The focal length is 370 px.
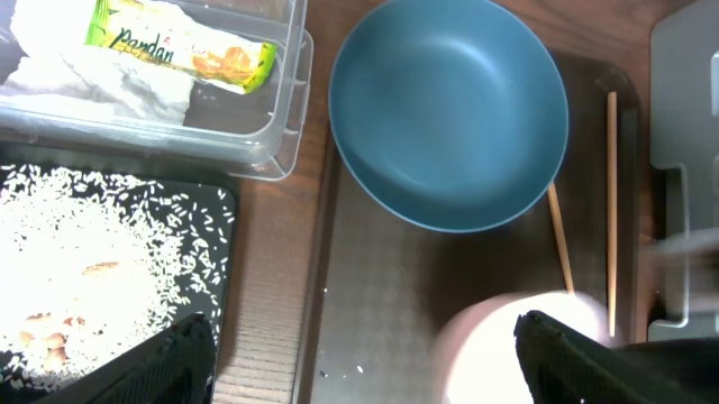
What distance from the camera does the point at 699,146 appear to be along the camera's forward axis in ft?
1.08

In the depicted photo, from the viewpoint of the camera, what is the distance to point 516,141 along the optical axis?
0.33m

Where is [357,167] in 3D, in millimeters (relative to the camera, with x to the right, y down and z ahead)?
(-4, -28, 291)

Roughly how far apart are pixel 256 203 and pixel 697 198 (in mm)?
390

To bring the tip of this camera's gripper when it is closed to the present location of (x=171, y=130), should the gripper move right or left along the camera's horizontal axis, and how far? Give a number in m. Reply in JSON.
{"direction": "left", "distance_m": 0.130}

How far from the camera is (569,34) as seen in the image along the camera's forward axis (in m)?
0.38

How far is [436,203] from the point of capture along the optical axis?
31.9cm

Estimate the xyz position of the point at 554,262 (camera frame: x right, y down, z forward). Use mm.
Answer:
(181, 56, 342)

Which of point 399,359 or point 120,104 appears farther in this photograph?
point 399,359

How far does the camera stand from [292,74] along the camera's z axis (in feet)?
0.90

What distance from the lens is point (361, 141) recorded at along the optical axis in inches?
12.38

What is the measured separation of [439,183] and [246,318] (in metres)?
0.20

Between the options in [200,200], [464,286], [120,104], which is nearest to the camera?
[120,104]

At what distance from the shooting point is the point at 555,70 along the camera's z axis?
0.30 metres

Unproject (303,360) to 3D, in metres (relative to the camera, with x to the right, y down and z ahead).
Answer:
(-0.048, 0.129, 0.296)

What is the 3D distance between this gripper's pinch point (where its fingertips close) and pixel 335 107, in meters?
0.22

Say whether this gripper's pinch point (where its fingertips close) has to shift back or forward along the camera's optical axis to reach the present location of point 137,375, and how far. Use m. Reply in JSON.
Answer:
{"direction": "back", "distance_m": 0.028}

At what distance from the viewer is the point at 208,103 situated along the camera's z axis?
0.30 metres

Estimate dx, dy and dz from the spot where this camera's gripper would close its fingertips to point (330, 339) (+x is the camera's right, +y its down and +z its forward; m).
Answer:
(-0.025, 0.080, 0.207)

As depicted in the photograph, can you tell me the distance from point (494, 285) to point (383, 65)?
8.75 inches

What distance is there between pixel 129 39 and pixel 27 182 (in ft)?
0.45

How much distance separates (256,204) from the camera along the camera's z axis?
307mm

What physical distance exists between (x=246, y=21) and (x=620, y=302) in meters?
0.43

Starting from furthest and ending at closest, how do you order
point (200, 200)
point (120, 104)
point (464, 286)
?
point (464, 286) → point (200, 200) → point (120, 104)

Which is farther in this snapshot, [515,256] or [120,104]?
[515,256]

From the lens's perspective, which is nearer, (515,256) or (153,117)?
(153,117)

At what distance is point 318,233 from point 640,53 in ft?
1.29
